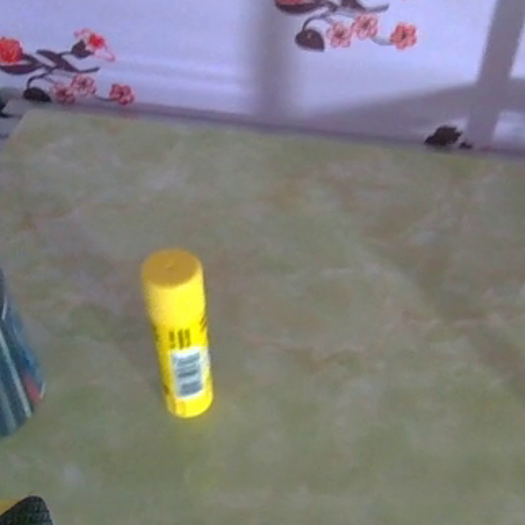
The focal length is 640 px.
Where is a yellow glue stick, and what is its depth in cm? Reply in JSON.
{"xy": [179, 334], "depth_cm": 29.5}
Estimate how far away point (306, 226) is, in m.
0.462
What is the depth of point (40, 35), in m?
0.511
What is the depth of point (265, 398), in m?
0.362
